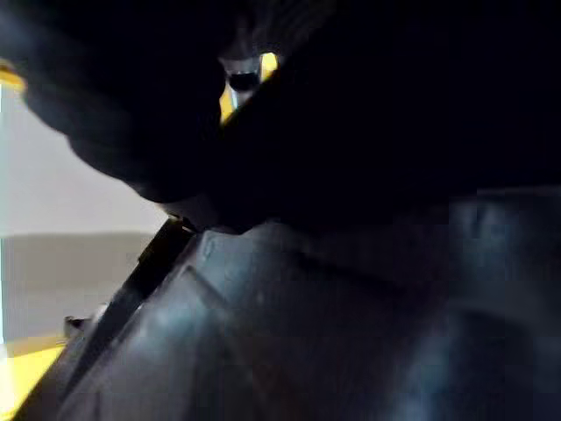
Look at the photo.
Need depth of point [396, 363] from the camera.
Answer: around 7.4 centimetres
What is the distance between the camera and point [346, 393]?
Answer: around 8.4 centimetres
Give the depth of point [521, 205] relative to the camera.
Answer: around 8.2 centimetres
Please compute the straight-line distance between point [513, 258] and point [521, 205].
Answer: around 1.6 centimetres
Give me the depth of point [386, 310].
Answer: around 8.6 centimetres
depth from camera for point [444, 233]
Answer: around 8.5 centimetres
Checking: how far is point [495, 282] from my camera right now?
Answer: around 7.9 centimetres
